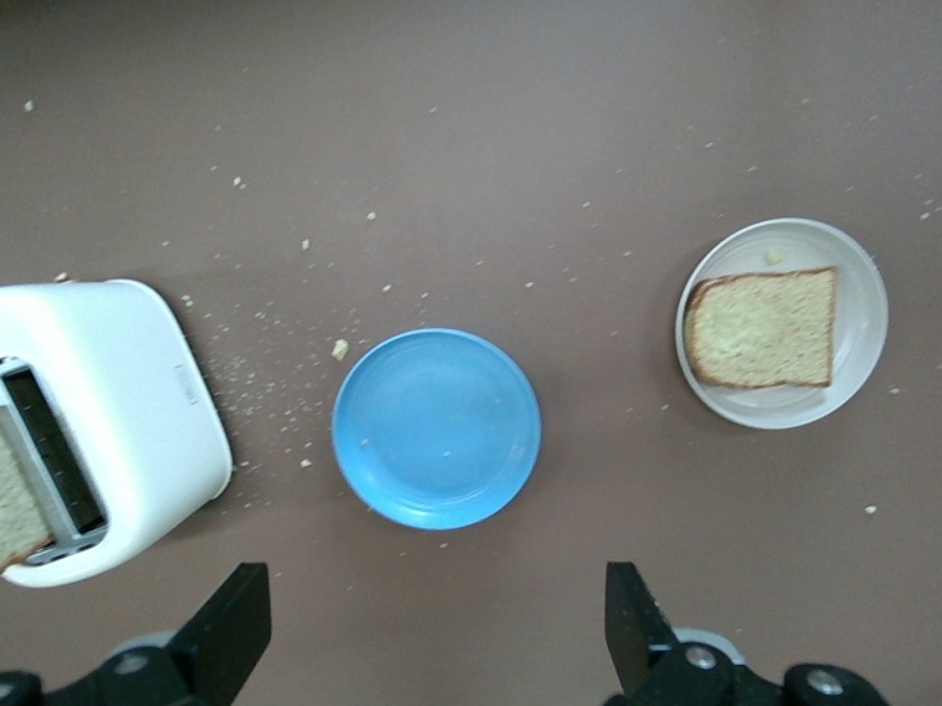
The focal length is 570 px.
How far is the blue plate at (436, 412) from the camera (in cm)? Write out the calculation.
Real size ≈ 19.8 cm
Opposite edges: (333, 429), (539, 429)
Size in the image = 539 - 333 = 206 px
Distance = focal length × real size / size in the image = 570 × 19.8 / 206 = 54.8 cm
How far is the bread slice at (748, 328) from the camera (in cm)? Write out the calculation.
Real size ≈ 13.7 cm
Opposite edges: (684, 330), (831, 326)
Size in the image = √((831 - 684)² + (330 - 326)²) = 147 px
Distance = focal length × real size / size in the image = 570 × 13.7 / 147 = 53.1 cm
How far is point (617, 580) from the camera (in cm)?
13.9
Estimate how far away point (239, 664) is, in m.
0.130
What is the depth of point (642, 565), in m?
0.585
